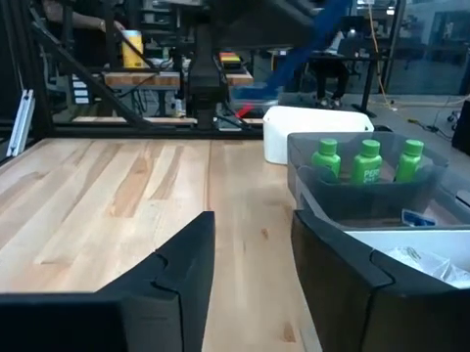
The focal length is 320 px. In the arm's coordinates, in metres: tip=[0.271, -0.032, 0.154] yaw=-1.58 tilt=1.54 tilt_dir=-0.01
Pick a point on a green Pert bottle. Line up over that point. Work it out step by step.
Green Pert bottle: at (325, 157)
Where the gripper would land: below the image
Offset right in the image ~ 0.113 m
Offset up in the image ~ 0.299 m
Image right, in the arm's axes = (cos(yaw), sin(yaw)) = (cos(-1.58), sin(-1.58)) = (-0.009, -1.000)
Image up, in the arm's axes = (-sin(yaw), cos(yaw)) = (1.000, -0.009)
Move = offset right * image right + offset up * image up = 0.113 * (-0.009, -1.000) + 0.299 * (1.000, -0.009) = (0.298, -0.116) m
New position = tip + move = (0.271, -0.032) + (0.298, -0.116) = (0.569, -0.148) m
Distance to move = sqrt(0.298**2 + (-0.116)**2) = 0.320 m
Lined up before moving (within 0.02 m)? 0.320 >= 0.02, so no
